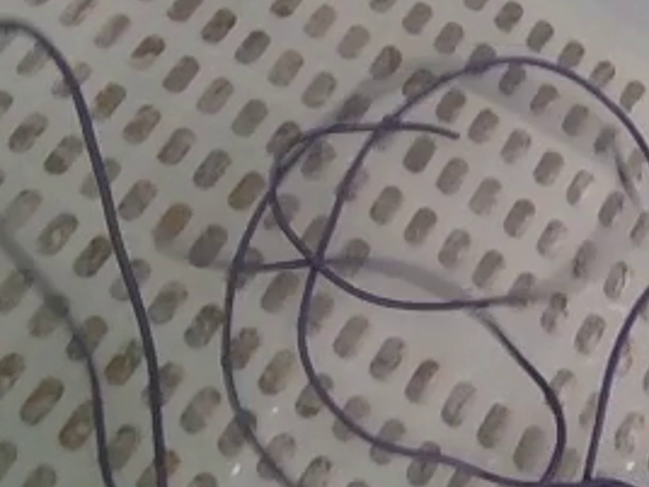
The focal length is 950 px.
[INFO] the point at [270, 209] camera range (centimetres): 21.9
[INFO] the point at [156, 325] / the point at [124, 393] distance (centimetres): 1.6
[INFO] depth to the point at [156, 325] (centimetres): 20.8
[INFO] the point at [124, 393] camera depth (centimetres): 20.2
[INFO] depth to the point at [115, 47] (centimetres): 22.8
